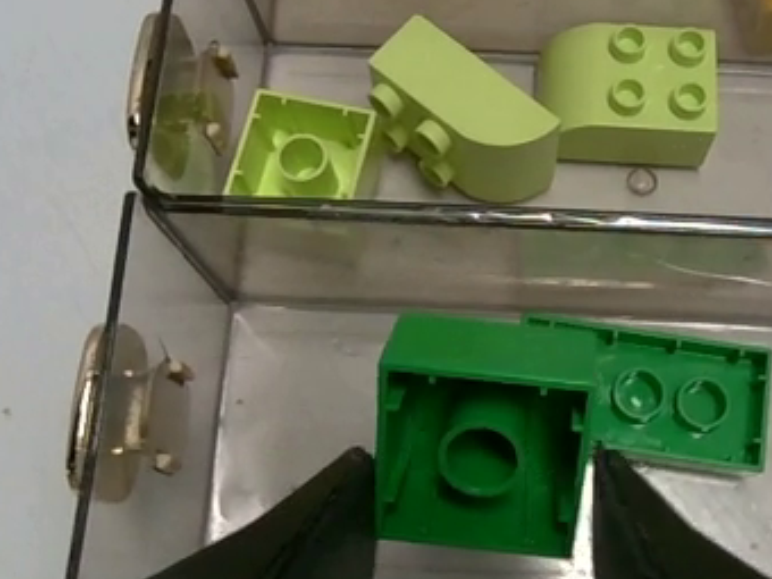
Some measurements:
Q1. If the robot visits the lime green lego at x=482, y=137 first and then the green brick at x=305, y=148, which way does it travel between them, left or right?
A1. left

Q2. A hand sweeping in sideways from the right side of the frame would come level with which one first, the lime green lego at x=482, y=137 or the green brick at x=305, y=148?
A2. the lime green lego

